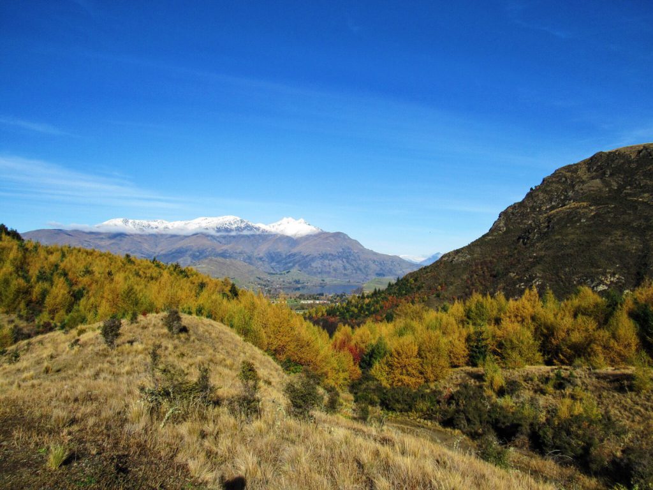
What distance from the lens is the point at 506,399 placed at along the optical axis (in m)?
36.3

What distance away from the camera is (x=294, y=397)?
39.4ft

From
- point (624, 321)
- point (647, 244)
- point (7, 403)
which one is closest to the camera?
point (7, 403)

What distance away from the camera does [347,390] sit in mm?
53406

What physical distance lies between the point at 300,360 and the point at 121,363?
29.6m

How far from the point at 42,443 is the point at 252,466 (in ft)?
13.2

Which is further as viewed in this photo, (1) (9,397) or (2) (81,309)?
(2) (81,309)

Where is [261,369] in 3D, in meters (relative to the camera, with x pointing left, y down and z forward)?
(6.55, 12.62, 33.31)

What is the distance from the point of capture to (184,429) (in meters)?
7.99

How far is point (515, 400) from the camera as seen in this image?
36.8 meters

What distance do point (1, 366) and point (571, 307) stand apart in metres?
65.9

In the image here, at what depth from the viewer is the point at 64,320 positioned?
49656mm

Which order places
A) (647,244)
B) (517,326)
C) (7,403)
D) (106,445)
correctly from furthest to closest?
1. (647,244)
2. (517,326)
3. (7,403)
4. (106,445)

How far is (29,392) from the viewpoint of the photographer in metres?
10.4

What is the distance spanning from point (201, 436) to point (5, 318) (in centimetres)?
5947

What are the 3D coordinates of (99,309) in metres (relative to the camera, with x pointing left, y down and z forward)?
(35.96, 10.17, 52.19)

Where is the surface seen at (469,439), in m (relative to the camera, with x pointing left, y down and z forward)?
(-14.54, 19.72, 33.41)

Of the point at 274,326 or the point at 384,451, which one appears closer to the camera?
the point at 384,451

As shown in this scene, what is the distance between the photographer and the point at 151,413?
8.86 meters

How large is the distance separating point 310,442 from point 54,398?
7435 millimetres

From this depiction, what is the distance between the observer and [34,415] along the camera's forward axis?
7.64 m

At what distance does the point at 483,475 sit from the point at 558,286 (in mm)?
87541

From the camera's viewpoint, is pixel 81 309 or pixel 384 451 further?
pixel 81 309
